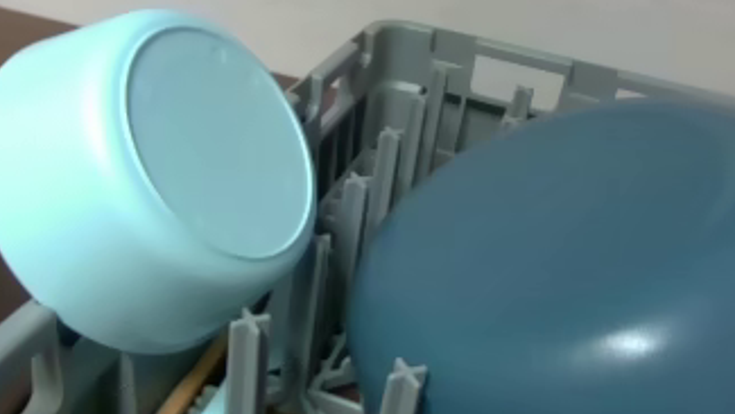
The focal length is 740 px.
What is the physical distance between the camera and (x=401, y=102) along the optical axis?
522 millimetres

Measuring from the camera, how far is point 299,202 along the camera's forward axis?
259 millimetres

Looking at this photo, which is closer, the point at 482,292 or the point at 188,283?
the point at 188,283

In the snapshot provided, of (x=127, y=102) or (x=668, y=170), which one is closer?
(x=127, y=102)

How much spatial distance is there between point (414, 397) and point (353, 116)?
286 millimetres

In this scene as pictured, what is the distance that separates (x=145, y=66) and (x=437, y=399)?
0.136 metres

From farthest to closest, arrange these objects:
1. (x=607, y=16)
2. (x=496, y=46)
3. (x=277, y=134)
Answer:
1. (x=607, y=16)
2. (x=496, y=46)
3. (x=277, y=134)

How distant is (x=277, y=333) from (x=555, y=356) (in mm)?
134

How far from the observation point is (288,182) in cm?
25.9

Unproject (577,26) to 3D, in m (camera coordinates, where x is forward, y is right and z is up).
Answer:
(0.554, 0.159, 0.136)

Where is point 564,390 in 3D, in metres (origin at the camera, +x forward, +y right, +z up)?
(0.210, 0.057, -0.053)

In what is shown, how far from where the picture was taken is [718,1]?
0.522m

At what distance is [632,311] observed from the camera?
213 millimetres

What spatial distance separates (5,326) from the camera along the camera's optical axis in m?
0.208

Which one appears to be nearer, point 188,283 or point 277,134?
point 188,283

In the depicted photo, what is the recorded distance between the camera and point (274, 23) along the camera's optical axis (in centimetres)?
62.4

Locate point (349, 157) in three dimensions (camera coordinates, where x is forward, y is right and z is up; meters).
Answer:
(0.489, -0.012, 0.033)

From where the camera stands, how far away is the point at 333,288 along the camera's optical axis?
34.1cm

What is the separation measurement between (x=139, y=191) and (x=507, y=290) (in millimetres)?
117

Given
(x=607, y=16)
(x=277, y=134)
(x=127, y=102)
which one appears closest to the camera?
(x=127, y=102)

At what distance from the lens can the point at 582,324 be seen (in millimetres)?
217

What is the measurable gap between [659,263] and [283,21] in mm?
463

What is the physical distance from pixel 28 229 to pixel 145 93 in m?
0.051
